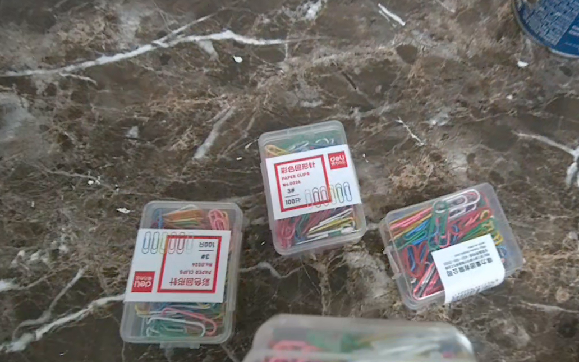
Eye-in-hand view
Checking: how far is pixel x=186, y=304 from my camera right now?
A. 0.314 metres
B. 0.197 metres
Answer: B
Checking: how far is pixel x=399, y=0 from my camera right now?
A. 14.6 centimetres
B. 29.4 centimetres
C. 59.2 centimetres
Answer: B
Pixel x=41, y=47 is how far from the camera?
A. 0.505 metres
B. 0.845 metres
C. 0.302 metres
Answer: C
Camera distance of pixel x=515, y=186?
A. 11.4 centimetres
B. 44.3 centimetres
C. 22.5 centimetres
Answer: C
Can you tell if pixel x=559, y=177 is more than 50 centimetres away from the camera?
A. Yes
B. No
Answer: B
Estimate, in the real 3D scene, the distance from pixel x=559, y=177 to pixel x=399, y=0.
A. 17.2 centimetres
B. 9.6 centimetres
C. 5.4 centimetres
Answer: A
